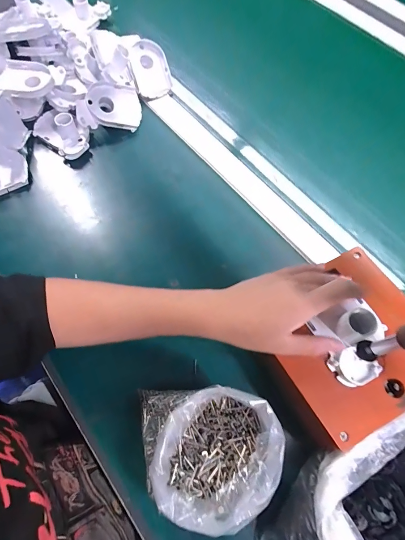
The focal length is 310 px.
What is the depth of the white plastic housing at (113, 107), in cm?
47.5
